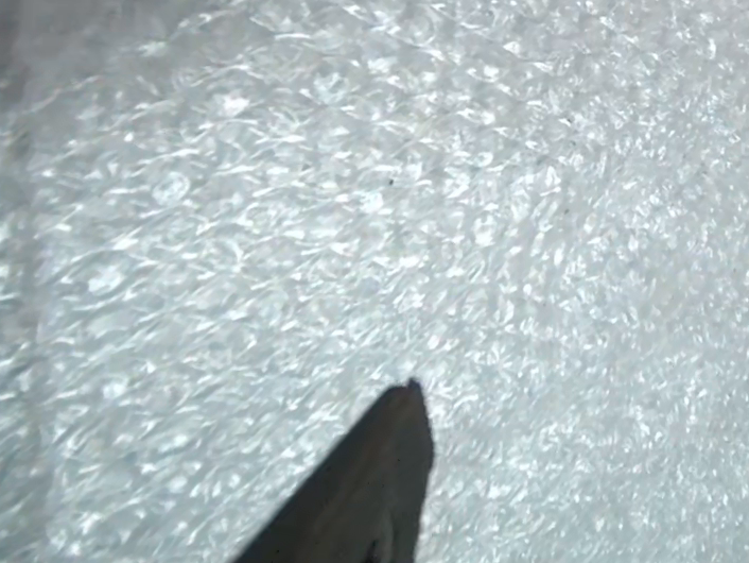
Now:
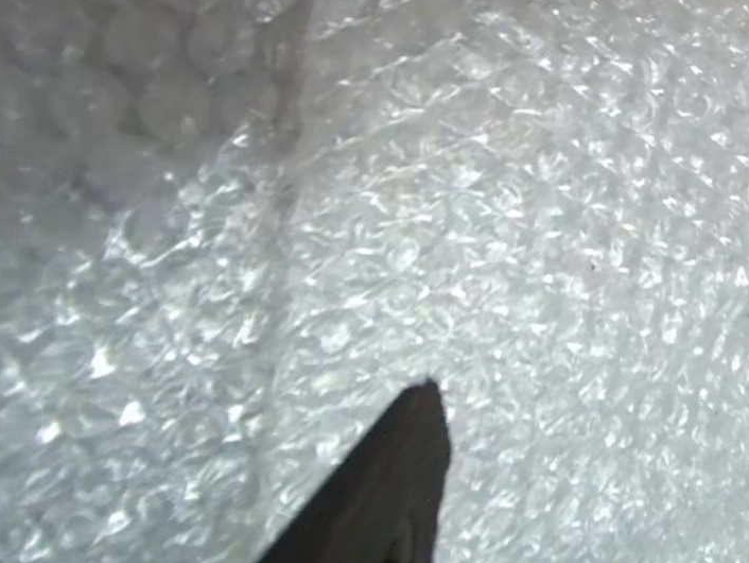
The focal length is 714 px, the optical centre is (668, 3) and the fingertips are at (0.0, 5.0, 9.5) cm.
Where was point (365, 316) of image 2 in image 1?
[139, 255]
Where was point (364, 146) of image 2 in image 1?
[107, 83]
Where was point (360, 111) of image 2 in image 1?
[96, 48]
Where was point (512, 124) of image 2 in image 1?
[278, 49]
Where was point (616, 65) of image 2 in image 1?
out of view
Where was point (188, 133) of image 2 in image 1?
out of view
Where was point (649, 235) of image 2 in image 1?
[449, 145]
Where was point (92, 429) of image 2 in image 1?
out of view
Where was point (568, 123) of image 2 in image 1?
[342, 44]
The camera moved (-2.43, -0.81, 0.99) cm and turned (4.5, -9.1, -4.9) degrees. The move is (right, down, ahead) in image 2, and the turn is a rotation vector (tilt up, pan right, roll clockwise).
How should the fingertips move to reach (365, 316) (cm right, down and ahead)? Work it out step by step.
Match in image 1: (139, 255)
Lens distortion: small
Corrected for the turn = (139, 255) rotated by (-4.5, 9.1, 4.9) degrees = (266, 253)
Disparity in x = 266 - 365 = -99 px
Pixels from centre = 266 - 668 = -402 px
Depth = (focal length × move right - pixels from centre × move ahead) / disparity = (714 × (-2.43) - (-402) × 0.99) / (-99) = (-1735.02 - (-397.98)) / (-99) = -1337.04 / (-99) = 13.5 cm
Right of the camera ≈ -5.7 cm
Down from the camera ≈ 5.5 cm
Offset = (right, down, depth) - fingertips = (-5.7, 5.5, 13.5) - (0.0, 5.0, 9.5) = (-5.7, 0.5, 4.0) cm
If I closed now, would that point be between the fingertips? no
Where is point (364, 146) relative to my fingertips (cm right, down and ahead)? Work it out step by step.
Match in image 1: (107, 83)
Lens distortion: small
Corrected for the turn = (107, 83) rotated by (-4.5, 9.1, 4.9) degrees = (261, 90)
Disparity in x = 261 - 364 = -103 px
Pixels from centre = 261 - 668 = -407 px
Depth = (focal length × move right - pixels from centre × move ahead) / disparity = (714 × (-2.43) - (-407) × 0.99) / (-103) = (-1735.02 - (-402.93)) / (-103) = -1332.09 / (-103) = 12.9 cm
Right of the camera ≈ -5.5 cm
Down from the camera ≈ 2.4 cm
Offset = (right, down, depth) - fingertips = (-5.5, 2.4, 12.9) - (0.0, 5.0, 9.5) = (-5.5, -2.6, 3.4) cm
If I closed now, would that point be between the fingertips? no
